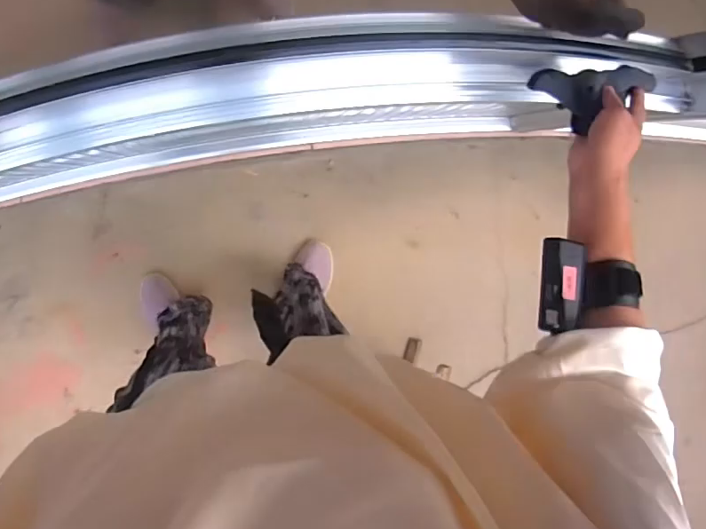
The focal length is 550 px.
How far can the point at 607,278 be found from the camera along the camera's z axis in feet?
1.313

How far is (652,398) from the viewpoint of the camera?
1.199 feet

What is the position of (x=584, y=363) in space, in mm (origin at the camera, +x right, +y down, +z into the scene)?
(170, 63, 367)

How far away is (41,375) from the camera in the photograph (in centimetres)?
127.8

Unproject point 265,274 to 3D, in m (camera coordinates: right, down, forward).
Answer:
(-0.214, 0.023, 1.332)

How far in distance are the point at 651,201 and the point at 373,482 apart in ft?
4.989

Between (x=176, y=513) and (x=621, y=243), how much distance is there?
1.232 feet

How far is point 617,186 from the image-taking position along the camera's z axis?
0.418m

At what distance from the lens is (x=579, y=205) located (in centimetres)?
43.5

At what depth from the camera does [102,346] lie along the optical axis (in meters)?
1.300

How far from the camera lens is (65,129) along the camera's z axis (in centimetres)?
55.5

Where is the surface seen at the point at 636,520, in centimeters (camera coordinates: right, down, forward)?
(16.0, 12.5, 24.2)

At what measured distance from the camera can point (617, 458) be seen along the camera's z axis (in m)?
0.292

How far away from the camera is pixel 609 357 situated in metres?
0.359
